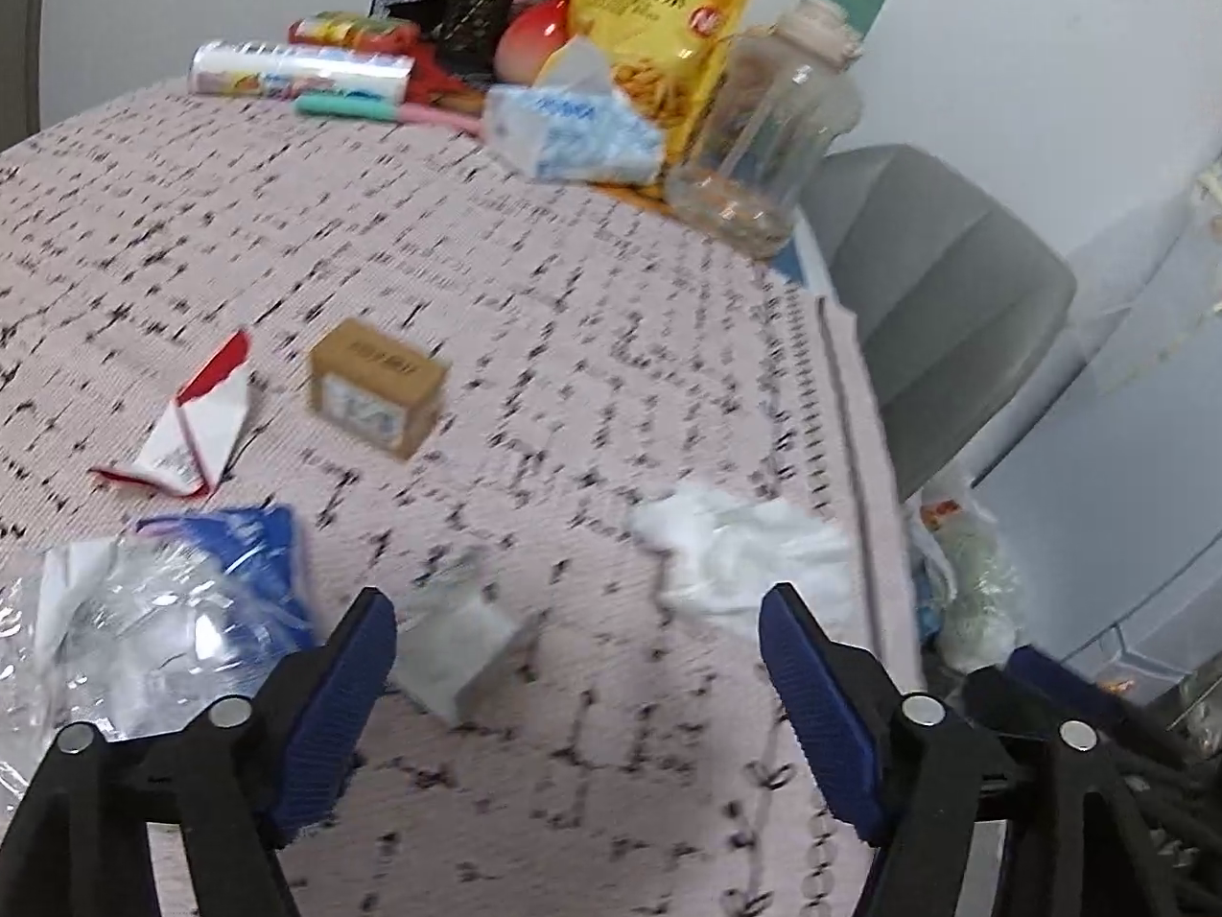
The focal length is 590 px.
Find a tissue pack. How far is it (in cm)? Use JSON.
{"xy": [575, 134], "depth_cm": 40.3}
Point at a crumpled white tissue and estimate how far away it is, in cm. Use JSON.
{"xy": [743, 552], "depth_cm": 19.6}
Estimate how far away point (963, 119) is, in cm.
66.8
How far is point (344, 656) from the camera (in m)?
0.09
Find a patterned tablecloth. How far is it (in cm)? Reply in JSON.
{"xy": [480, 882], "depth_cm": 12.4}
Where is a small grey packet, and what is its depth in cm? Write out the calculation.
Location: (453, 652)
Edge pixels: (406, 595), (499, 669)
Size in pixels = sqrt((499 - 406)**2 + (669 - 595)**2) = 119 px
Physical size ~ 3.7 cm
Distance from the camera = focal length * physical size / size in pixels = 590 * 3.7 / 119 = 18.3 cm
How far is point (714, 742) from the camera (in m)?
0.18
